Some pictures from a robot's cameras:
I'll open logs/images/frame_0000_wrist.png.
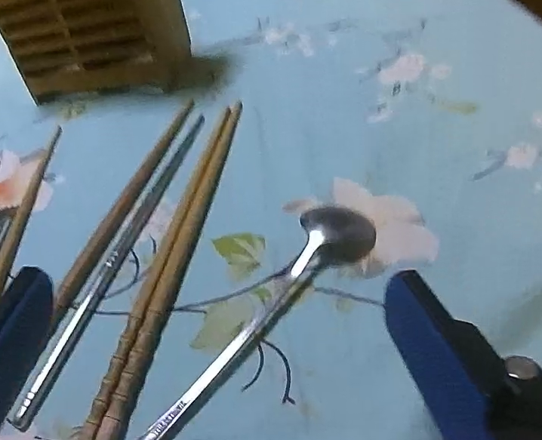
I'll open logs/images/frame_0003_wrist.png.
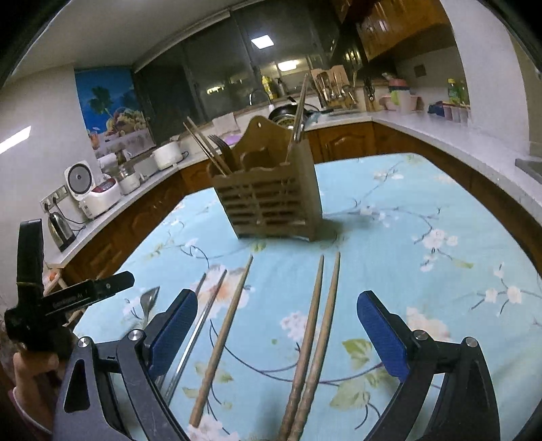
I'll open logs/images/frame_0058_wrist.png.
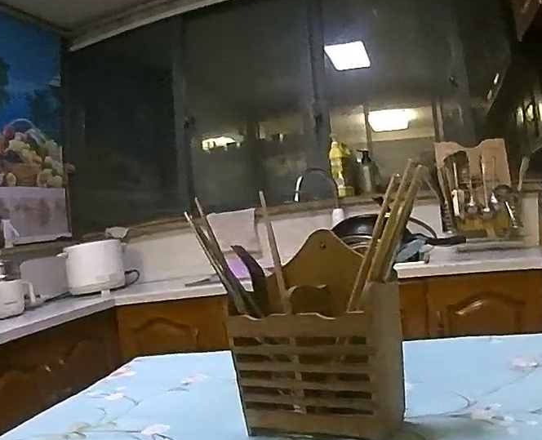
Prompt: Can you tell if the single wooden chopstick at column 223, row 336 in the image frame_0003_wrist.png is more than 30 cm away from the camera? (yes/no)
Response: no

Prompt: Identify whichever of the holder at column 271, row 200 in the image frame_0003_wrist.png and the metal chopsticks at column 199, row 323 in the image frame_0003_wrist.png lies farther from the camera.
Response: the holder

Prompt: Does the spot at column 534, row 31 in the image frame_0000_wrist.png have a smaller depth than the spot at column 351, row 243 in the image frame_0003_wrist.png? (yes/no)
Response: no

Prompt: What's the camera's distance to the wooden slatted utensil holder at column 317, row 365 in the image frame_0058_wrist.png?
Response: around 40.9 cm

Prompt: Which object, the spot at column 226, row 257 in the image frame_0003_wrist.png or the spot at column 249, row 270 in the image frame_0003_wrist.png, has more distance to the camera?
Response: the spot at column 226, row 257 in the image frame_0003_wrist.png

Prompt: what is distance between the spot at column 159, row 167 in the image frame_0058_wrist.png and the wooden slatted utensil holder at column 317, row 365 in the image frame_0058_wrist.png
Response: around 216.5 cm

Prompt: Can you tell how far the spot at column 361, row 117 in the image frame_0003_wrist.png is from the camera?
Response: around 106.9 cm

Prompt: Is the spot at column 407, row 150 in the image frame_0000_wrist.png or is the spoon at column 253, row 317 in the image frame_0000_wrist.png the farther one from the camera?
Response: the spot at column 407, row 150 in the image frame_0000_wrist.png

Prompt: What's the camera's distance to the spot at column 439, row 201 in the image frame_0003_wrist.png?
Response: around 27.2 cm

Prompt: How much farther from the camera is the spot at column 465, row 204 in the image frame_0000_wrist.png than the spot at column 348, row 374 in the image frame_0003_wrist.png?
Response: 8.2 cm

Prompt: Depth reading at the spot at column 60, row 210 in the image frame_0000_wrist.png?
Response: around 26.4 cm

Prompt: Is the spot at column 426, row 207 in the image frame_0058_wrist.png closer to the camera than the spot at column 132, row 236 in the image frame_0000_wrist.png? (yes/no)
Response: no

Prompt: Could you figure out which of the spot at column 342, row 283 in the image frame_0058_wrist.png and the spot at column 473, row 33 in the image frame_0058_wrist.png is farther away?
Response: the spot at column 473, row 33 in the image frame_0058_wrist.png

